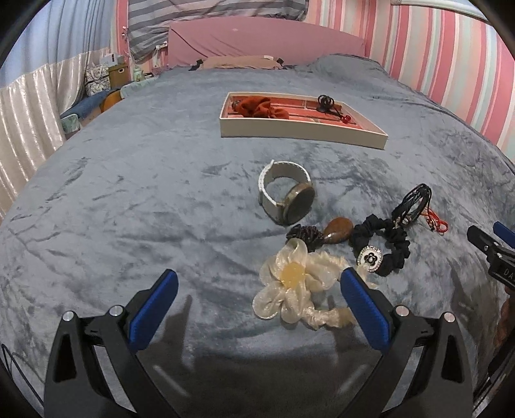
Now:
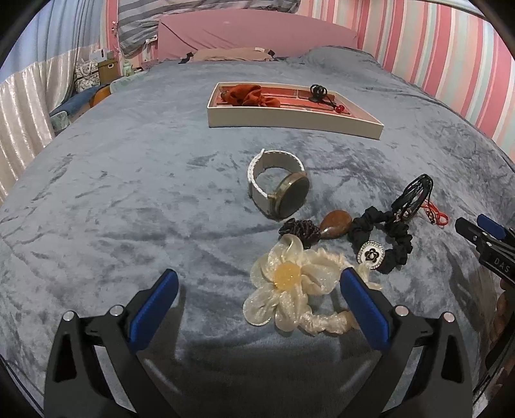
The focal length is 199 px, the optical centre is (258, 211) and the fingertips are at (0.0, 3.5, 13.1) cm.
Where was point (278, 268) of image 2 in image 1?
[285, 268]
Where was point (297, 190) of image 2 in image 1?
[303, 198]
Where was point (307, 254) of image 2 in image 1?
[311, 256]
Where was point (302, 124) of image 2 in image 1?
[309, 135]
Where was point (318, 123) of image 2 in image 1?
[325, 134]
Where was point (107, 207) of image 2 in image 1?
[124, 210]
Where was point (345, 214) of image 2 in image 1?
[347, 221]
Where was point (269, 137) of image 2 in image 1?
[278, 147]
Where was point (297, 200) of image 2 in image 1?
[303, 208]
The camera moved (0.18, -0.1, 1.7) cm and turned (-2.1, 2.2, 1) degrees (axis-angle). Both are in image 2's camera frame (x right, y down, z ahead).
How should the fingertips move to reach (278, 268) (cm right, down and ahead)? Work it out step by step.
Match in image 1: (285, 268)
Lens distortion: small
With the camera's turn undone = (285, 268) rotated by (2.1, -2.2, -1) degrees = (278, 260)
Disparity in y = 260 - 268 = -8 px, too small to triangulate
Estimated depth ≈ 11.9 cm
Right of the camera ≈ 1.2 cm
Down from the camera ≈ 3.6 cm
From the fingertips = (right, down, depth) - fingertips = (1.2, 3.6, 11.9) - (0.0, 3.5, 13.1) = (1.2, 0.1, -1.2) cm
Would the fingertips close on that exact spot? yes
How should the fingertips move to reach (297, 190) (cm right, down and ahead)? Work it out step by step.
Match in image 1: (303, 198)
Lens distortion: small
With the camera's turn undone = (303, 198) rotated by (2.1, -2.2, -1) degrees = (295, 190)
Disparity in x = 295 - 297 = -2 px, too small to triangulate
Estimated depth ≈ 16.7 cm
Right of the camera = (x - centre x) * depth / focal length = (297 - 258) * 16.7 / 199 = 3.3 cm
Down from the camera = (y - centre y) * depth / focal length = (190 - 211) * 16.7 / 199 = -1.8 cm
From the fingertips = (right, down, depth) - fingertips = (3.3, -1.8, 16.7) - (0.0, 3.5, 13.1) = (3.3, -5.3, 3.6) cm
Would the fingertips close on that exact spot? no
